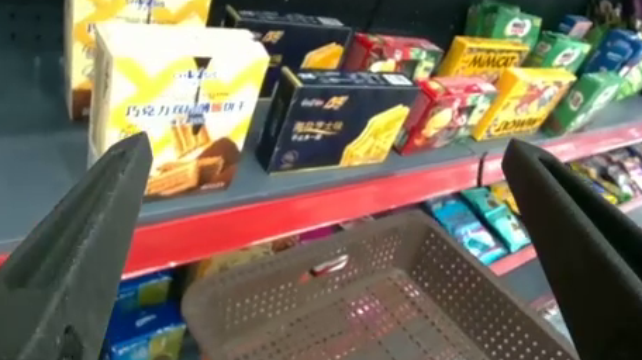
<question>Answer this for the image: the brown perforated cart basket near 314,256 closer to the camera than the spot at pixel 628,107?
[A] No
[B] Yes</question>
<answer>B</answer>
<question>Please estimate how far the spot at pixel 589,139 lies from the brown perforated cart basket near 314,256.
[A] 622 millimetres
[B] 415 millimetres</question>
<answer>A</answer>
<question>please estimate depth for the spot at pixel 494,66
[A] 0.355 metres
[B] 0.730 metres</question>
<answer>B</answer>
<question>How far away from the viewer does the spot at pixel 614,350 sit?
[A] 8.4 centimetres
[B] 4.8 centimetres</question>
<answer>A</answer>
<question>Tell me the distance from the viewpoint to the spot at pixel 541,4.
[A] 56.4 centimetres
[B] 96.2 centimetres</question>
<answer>B</answer>
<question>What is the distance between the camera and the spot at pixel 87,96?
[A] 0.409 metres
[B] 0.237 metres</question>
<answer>A</answer>
